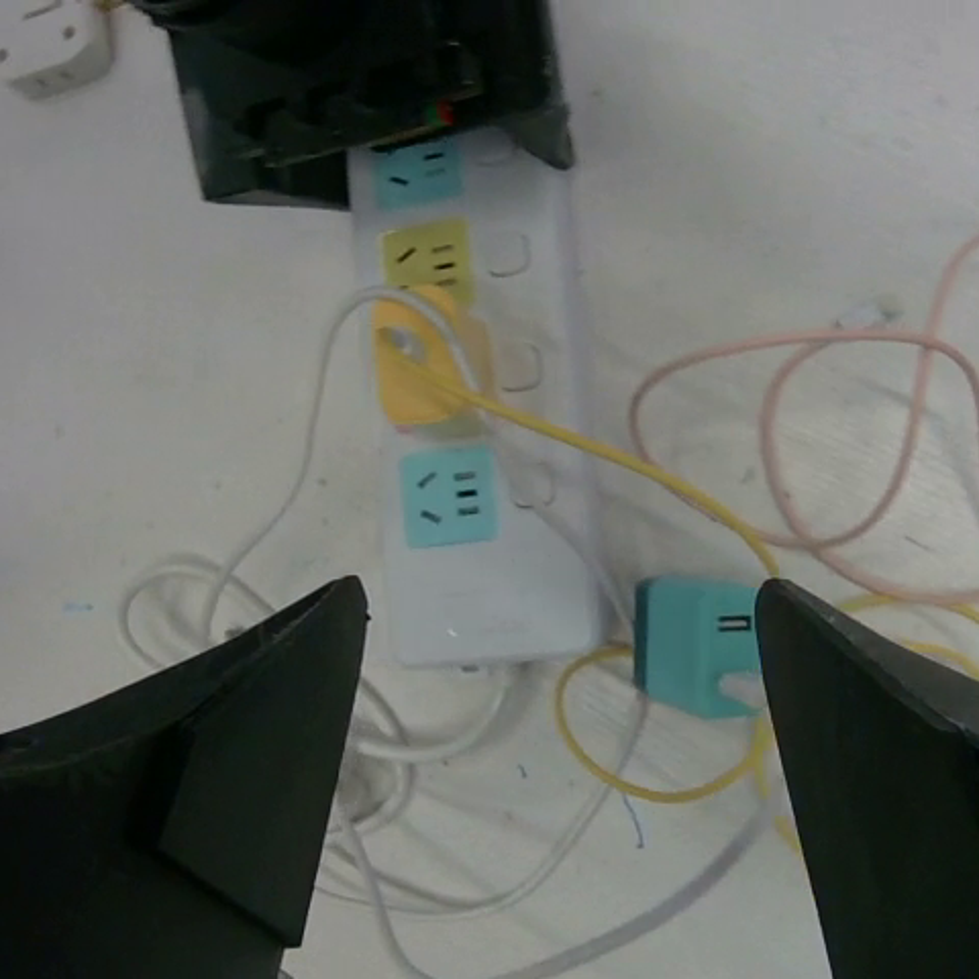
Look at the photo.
In the horizontal range covered by the teal plug at pixel 698,641 and the yellow plug at pixel 413,402, is the teal plug at pixel 698,641 at the right or left end?
right
Coming at the teal plug at pixel 698,641 from the same side as the yellow plug at pixel 413,402: is that the left or right in the camera image?
left
